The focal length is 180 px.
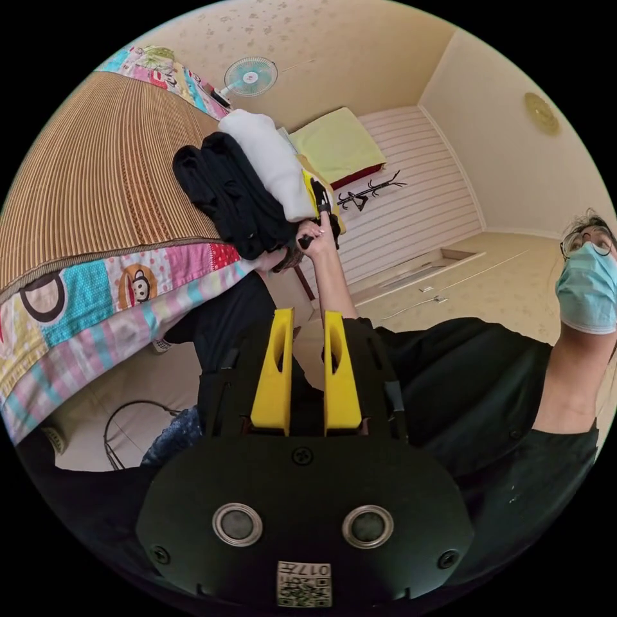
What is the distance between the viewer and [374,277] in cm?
256.1

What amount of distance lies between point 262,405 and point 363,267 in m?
2.695

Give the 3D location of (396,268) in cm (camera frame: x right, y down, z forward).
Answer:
(125.5, -70.1, 247.1)

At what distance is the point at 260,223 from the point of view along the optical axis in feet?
1.309

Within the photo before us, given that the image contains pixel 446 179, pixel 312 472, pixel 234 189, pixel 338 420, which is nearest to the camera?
pixel 312 472

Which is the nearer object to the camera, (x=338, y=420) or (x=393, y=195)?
(x=338, y=420)

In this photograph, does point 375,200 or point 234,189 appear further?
point 375,200

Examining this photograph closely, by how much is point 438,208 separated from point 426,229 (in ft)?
1.338

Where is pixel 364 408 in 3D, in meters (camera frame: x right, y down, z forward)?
(0.021, 0.037, 0.066)

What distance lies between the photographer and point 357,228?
228.0cm

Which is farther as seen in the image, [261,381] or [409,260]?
[409,260]

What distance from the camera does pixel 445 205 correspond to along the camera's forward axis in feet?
6.440

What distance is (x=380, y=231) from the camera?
2267mm

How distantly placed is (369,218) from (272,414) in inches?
104.88

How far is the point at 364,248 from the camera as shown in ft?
7.895

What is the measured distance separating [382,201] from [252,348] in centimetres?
272.2

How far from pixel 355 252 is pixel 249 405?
8.644 ft

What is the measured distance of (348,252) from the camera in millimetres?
2448

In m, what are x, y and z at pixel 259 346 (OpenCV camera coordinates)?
(-0.027, 0.016, 0.092)

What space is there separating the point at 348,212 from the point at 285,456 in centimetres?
262.3

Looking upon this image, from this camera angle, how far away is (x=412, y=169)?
71.12 inches

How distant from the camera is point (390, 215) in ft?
7.075

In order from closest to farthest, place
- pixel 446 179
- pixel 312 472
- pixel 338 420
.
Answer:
pixel 312 472 → pixel 338 420 → pixel 446 179
